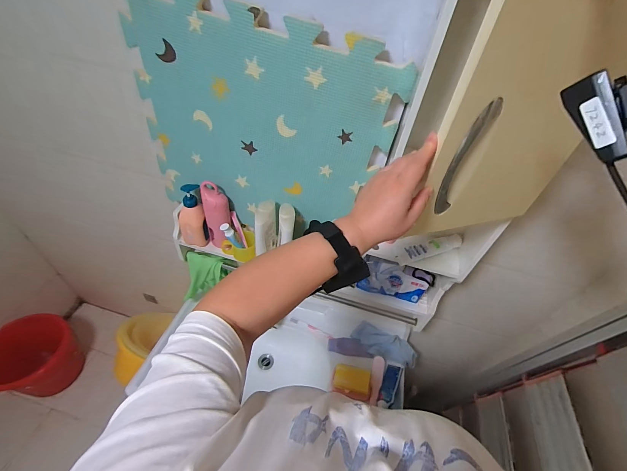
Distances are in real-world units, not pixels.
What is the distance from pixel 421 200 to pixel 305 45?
0.330 metres

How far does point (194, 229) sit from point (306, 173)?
38.3cm

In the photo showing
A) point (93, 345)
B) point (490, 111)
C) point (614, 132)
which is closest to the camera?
point (614, 132)

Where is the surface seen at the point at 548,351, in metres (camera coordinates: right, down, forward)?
(0.596, 0.293, 0.744)

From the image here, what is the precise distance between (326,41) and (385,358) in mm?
970

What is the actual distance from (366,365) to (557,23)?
101.4 cm

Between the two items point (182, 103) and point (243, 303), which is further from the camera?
point (182, 103)

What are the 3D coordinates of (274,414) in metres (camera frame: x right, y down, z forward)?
(-0.034, 0.152, 0.250)

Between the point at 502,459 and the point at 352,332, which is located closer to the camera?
the point at 502,459

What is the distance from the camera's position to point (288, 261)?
334 millimetres

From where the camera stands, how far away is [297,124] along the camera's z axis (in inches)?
23.34

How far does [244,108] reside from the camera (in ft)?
1.977

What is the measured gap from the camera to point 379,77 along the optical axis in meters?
0.494

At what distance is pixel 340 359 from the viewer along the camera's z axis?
1.037 m

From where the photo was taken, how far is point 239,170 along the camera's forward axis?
72.9 cm

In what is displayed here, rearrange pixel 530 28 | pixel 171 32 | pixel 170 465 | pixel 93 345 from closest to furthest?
1. pixel 170 465
2. pixel 530 28
3. pixel 171 32
4. pixel 93 345

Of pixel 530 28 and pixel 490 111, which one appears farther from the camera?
pixel 490 111

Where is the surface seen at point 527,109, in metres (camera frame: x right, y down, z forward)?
(0.253, -0.148, 0.345)

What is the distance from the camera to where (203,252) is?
1071mm

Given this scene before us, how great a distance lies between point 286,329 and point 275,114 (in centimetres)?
80.9

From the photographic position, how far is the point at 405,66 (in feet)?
1.563

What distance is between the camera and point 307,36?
47.7 centimetres

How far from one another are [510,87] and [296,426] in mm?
391
